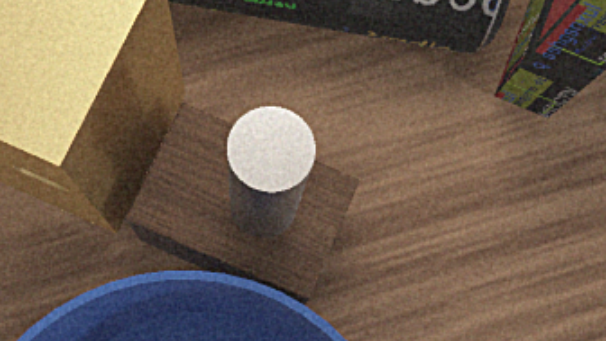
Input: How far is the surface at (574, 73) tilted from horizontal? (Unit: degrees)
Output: 90
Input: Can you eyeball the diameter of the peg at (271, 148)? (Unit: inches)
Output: 0.9
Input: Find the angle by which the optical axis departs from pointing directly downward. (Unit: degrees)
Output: 16
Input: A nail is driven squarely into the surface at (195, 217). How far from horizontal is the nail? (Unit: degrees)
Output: 90
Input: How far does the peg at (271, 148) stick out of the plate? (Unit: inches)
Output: 2.5
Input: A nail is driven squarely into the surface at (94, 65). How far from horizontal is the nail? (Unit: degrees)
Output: 90
